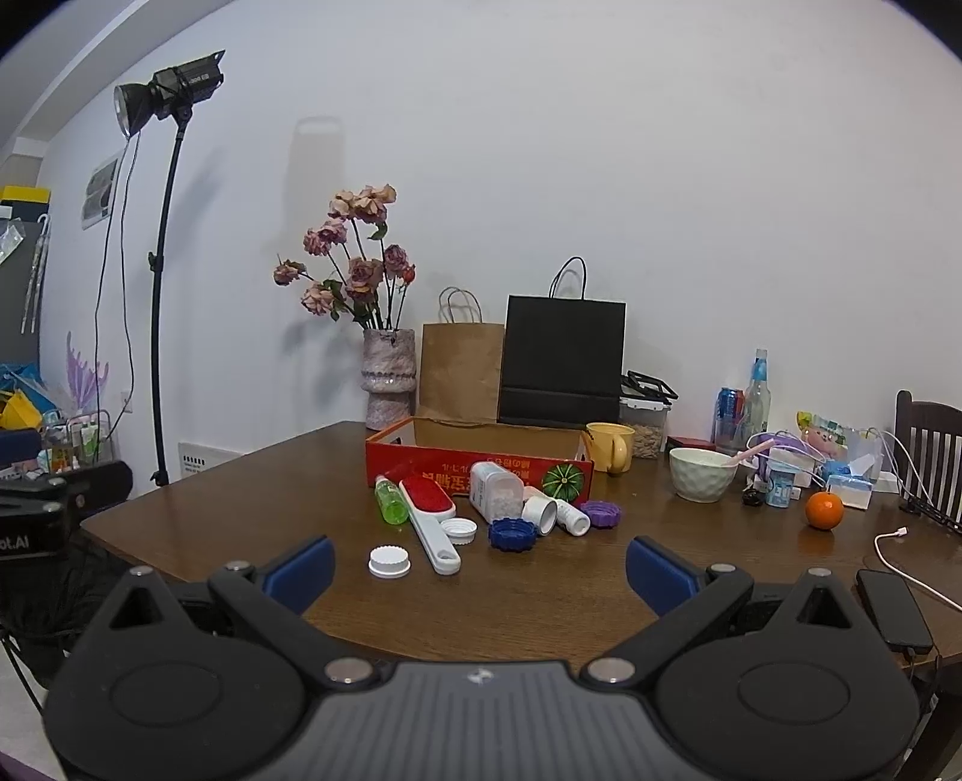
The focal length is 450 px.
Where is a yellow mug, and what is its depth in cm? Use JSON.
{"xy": [612, 440], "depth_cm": 78.6}
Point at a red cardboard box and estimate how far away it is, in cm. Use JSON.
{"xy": [442, 451], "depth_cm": 62.8}
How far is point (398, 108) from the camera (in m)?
0.99
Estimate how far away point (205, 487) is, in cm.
59.3
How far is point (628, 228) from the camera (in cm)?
93.5
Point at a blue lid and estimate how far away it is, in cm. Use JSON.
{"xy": [516, 535], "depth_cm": 48.1}
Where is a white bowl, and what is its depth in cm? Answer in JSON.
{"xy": [699, 478], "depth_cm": 63.9}
